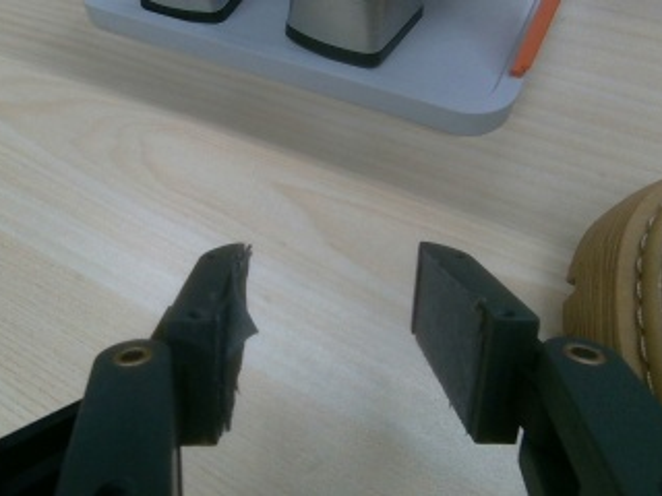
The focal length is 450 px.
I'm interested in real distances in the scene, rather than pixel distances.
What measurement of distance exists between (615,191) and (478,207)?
0.052m

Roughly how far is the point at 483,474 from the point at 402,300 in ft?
0.183

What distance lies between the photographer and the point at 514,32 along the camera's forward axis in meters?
0.216

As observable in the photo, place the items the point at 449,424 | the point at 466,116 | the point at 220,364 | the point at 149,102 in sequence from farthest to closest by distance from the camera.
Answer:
the point at 149,102 → the point at 466,116 → the point at 449,424 → the point at 220,364

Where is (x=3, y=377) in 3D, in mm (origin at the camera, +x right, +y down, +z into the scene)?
(-110, 43, 141)

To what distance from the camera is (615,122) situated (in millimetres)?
199

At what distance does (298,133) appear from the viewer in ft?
0.646

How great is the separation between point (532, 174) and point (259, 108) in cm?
11.9

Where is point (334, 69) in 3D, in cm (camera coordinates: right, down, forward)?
(0.1, -8.0, 20.2)

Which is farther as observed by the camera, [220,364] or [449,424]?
[449,424]

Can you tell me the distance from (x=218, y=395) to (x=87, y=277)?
11.6cm

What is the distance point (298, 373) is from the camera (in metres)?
0.143

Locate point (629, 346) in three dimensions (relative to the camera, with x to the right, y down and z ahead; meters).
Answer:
(0.072, 0.024, 0.115)

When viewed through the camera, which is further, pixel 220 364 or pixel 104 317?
pixel 104 317

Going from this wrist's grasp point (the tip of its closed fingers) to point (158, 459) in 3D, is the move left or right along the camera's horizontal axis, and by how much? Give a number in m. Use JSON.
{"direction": "left", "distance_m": 0.017}

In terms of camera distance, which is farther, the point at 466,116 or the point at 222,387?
the point at 466,116

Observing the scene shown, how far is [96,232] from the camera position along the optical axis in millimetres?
170

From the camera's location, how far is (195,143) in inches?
7.65

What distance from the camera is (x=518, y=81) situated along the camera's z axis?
0.640 ft

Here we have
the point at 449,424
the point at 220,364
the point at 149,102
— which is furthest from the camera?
the point at 149,102

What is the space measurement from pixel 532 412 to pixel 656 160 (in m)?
0.163

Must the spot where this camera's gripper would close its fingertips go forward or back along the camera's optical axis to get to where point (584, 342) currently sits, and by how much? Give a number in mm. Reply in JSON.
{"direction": "back", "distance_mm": 40}

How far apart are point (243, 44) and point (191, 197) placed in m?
0.084

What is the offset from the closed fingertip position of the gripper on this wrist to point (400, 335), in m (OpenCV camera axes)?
(0.024, 0.022, 0.037)

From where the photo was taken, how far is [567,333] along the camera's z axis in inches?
5.44

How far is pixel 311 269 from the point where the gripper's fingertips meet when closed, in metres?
0.050

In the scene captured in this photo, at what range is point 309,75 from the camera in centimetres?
20.5
